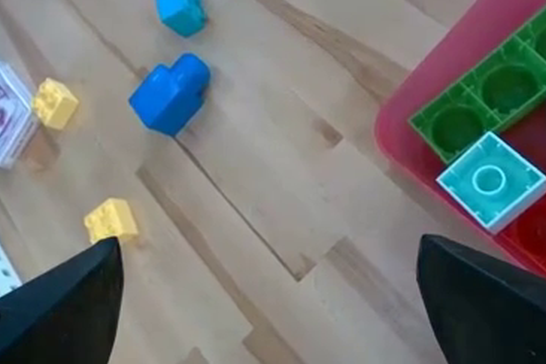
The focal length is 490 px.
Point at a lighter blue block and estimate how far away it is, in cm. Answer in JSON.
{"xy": [491, 179], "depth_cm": 21.3}
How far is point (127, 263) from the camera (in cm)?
38.2
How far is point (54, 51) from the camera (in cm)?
46.1
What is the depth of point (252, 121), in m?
0.34
